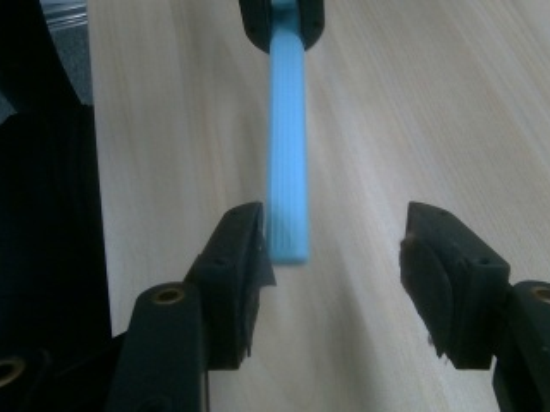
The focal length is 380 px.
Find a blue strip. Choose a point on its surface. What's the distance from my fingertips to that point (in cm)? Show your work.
Where the fingertips would meet: pixel (329, 227), depth: about 11.2 cm
Blue strip: pixel (286, 236), depth: about 9.6 cm
Forward = object depth - fingertip depth = 9.6 - 11.2 = -1.6 cm
Right of the fingertips: about -1.2 cm
Down from the fingertips: about 0.1 cm
Total distance = sqrt(forward^2 + right^2 + down^2) = sqrt((-1.6)^2 + (-1.2)^2 + 0.1^2) = 2.0 cm
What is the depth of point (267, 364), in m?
0.14
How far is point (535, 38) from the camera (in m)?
0.19
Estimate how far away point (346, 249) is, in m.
0.15
